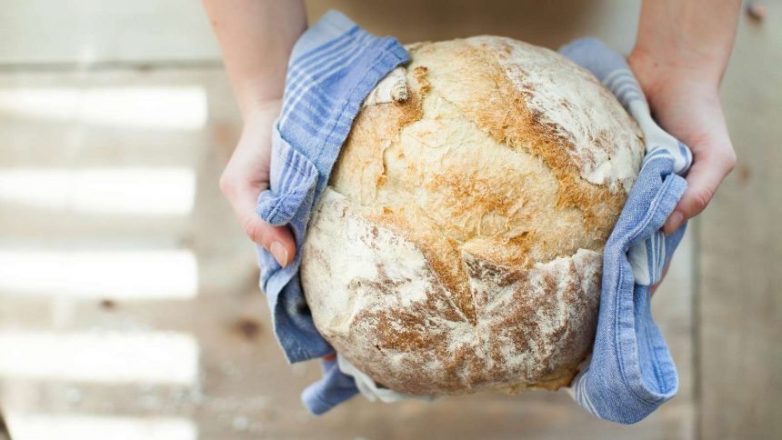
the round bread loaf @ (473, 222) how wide 10.2 inches, roughly.
